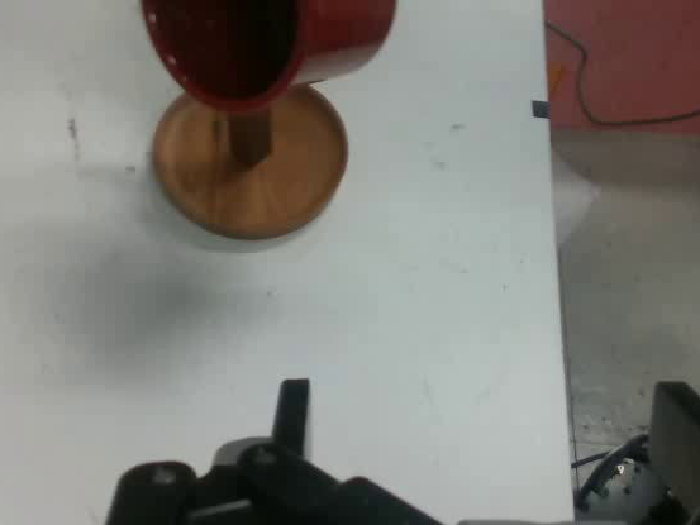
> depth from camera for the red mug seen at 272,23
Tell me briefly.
The depth of the red mug seen at 272,23 is 443 millimeters.
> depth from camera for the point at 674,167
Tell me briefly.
The depth of the point at 674,167 is 1391 millimeters.
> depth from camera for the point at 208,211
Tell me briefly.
The depth of the point at 208,211 is 574 millimeters.
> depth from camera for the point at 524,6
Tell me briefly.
The depth of the point at 524,6 is 711 millimeters.
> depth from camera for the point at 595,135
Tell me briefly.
The depth of the point at 595,135 is 1410 millimeters.
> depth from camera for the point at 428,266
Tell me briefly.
The depth of the point at 428,266 is 579 millimeters.
